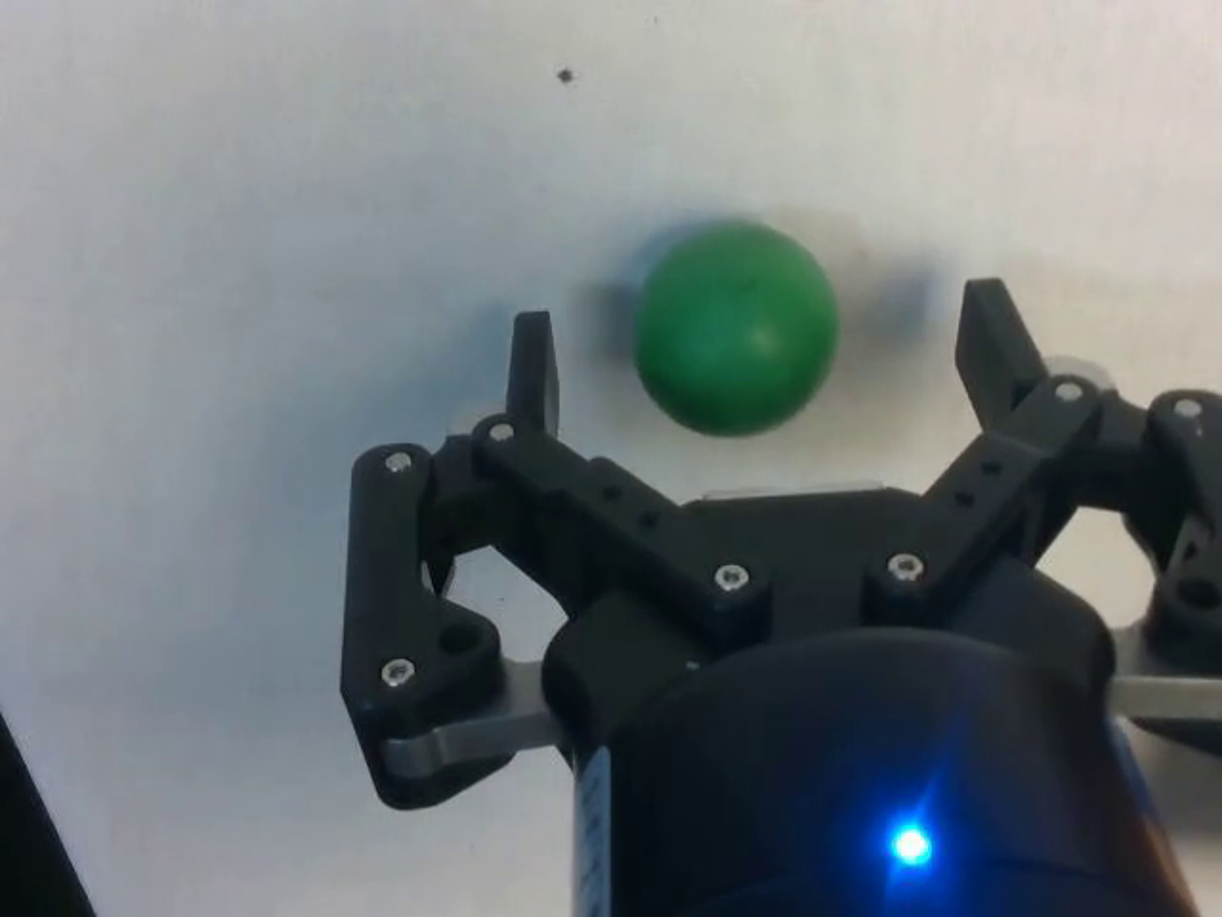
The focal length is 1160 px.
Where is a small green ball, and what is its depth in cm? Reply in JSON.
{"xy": [737, 329], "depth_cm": 22.5}
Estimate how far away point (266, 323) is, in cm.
27.4
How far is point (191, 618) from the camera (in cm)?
33.6
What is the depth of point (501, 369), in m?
0.280
